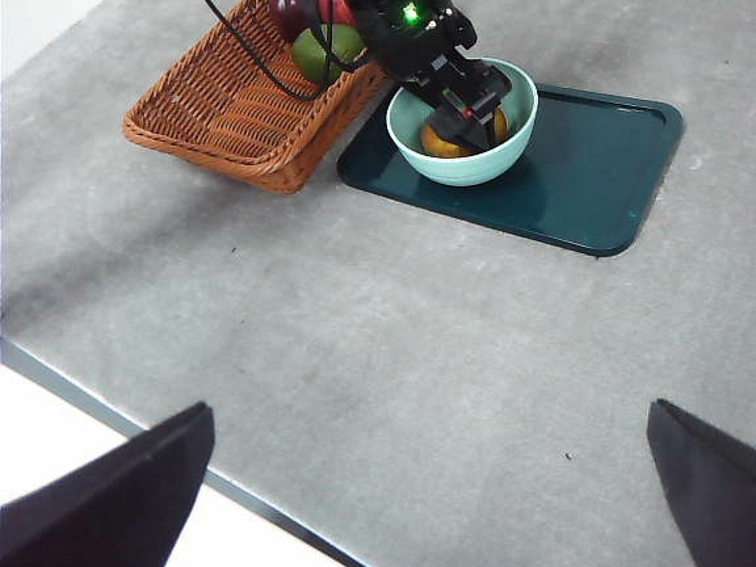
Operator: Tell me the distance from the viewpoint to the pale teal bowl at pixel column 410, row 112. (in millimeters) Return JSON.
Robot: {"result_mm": 484}
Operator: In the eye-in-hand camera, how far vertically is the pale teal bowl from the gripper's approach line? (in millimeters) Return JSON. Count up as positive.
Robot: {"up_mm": 23}
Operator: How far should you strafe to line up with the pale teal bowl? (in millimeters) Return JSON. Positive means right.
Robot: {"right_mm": -17}
